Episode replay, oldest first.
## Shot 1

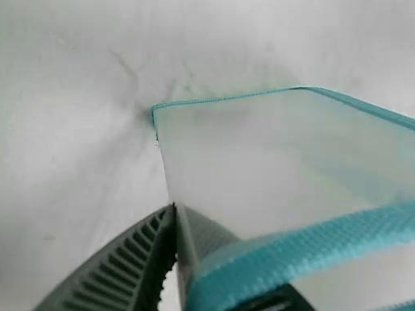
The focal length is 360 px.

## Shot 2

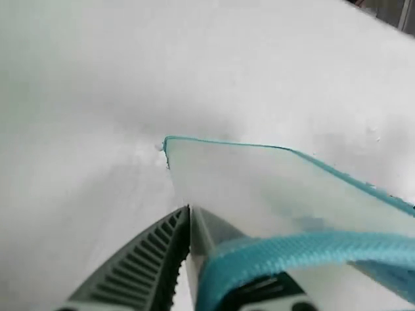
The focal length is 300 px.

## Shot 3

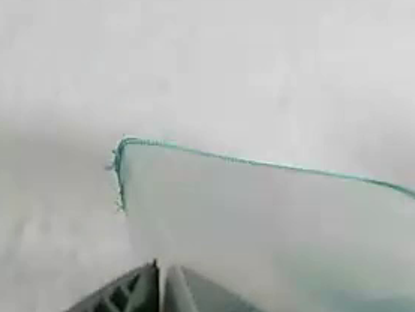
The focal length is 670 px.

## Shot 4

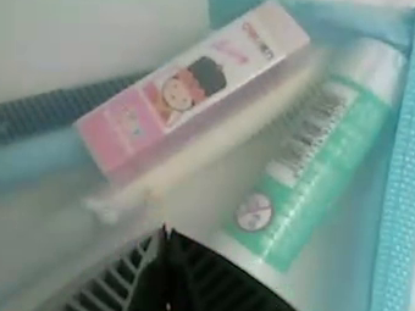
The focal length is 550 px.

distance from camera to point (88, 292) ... 108 mm
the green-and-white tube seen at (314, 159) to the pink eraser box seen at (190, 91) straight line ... 39 mm
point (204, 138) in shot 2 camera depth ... 344 mm
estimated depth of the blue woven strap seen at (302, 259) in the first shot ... 75 mm
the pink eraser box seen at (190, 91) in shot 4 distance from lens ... 156 mm
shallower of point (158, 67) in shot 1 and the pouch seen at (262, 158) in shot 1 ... the pouch seen at (262, 158) in shot 1
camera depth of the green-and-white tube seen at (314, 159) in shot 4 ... 151 mm
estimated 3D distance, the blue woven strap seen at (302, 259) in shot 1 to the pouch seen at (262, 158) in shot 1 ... 125 mm
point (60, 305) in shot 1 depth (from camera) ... 67 mm
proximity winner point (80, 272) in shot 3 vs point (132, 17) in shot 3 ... point (80, 272) in shot 3
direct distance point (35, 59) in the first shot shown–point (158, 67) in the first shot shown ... 91 mm
